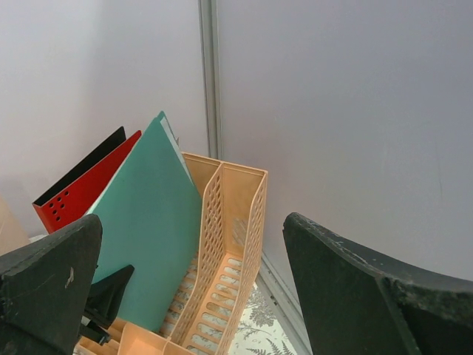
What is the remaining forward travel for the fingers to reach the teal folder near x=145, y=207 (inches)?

about 7.0 in

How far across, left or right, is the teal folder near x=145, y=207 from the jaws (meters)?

left by 0.066 m

